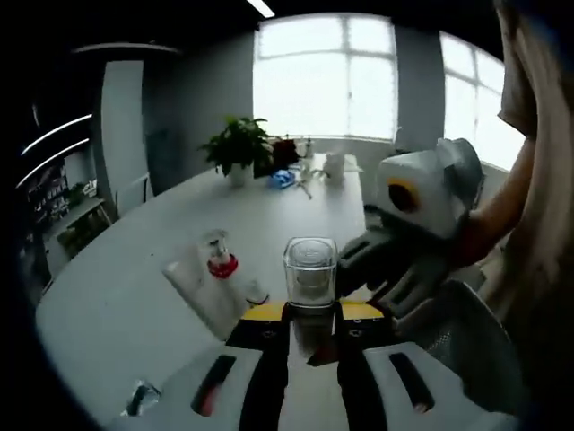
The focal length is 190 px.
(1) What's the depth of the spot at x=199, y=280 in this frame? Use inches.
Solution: around 7.0 inches
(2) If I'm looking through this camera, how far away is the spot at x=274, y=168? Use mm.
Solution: around 1054 millimetres
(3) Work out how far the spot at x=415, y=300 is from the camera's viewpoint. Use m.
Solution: around 0.109 metres
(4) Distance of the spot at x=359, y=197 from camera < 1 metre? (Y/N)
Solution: Y
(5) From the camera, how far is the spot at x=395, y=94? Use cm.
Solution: around 161.2 centimetres
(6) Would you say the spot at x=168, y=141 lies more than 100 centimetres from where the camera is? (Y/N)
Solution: Y
